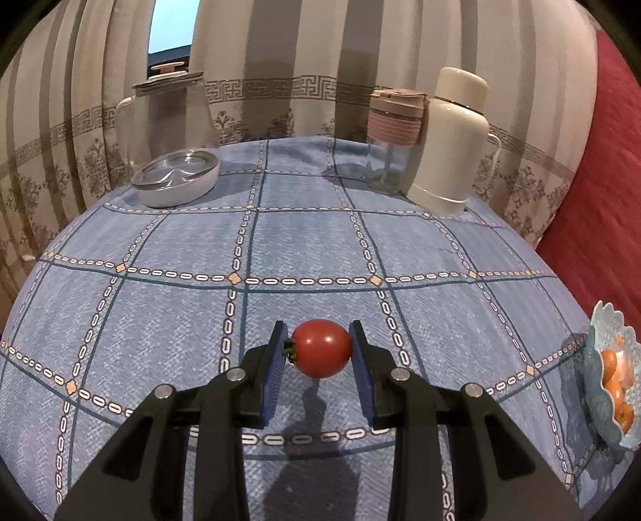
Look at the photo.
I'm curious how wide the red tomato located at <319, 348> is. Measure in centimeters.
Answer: 3.0 centimeters
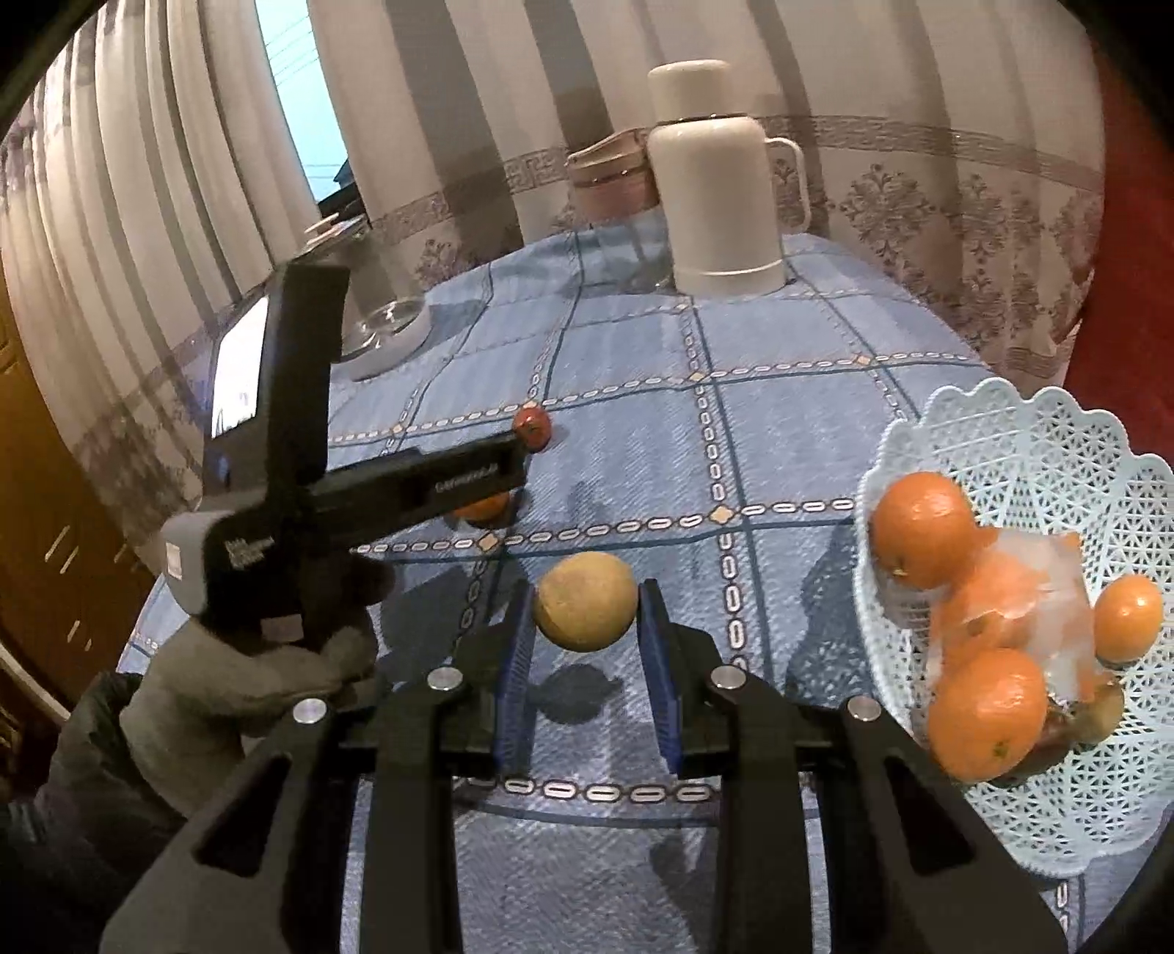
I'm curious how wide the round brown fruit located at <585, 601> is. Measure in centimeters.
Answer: 2.6 centimeters
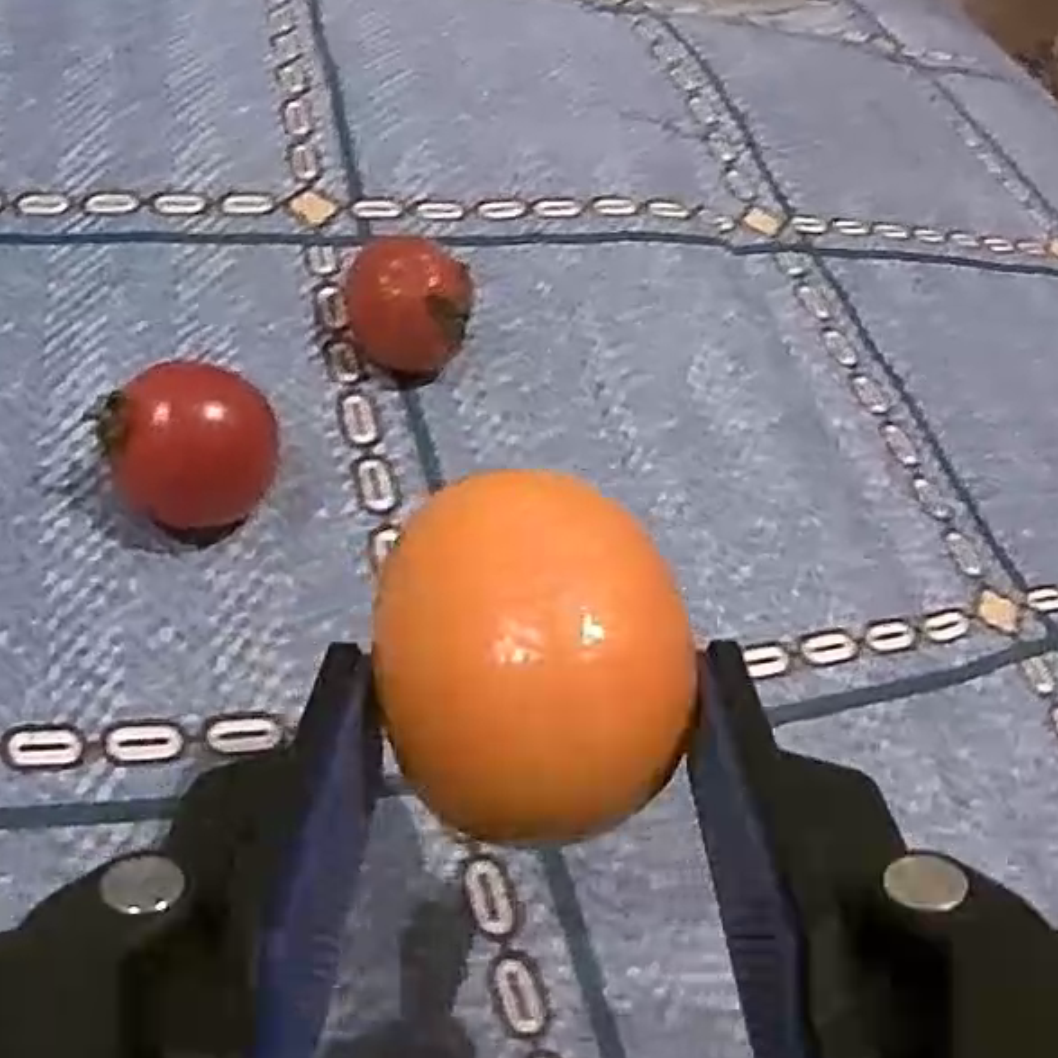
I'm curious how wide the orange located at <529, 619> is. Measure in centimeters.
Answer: 3.3 centimeters
